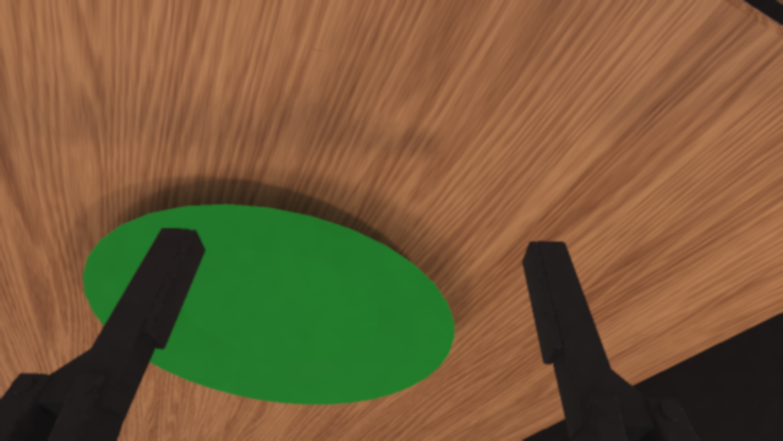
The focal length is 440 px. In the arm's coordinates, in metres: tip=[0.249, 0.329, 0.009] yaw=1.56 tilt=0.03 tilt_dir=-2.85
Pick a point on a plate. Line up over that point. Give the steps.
Plate: pixel (285, 306)
Spot straight below the gripper: (373, 151)
Error right in the picture ≈ -0.054 m
Error up in the picture ≈ -0.112 m
Picture right, in the arm's axes = (cos(yaw), sin(yaw)) = (cos(1.56), sin(1.56)) = (0.011, 1.000)
Picture up, in the arm's axes = (-sin(yaw), cos(yaw)) = (-1.000, 0.011)
Move = error right × picture right + error up × picture up = -0.054 × (0.011, 1.000) + (-0.112) × (-1.000, 0.011) = (0.111, -0.055) m
Goal = tip + move = (0.249, 0.329) + (0.111, -0.055) = (0.360, 0.274) m
Length of the move = √(0.111² + (-0.055)²) = 0.124 m
Already lined up (within 0.02 m)? 0.124 ≥ 0.02, so no
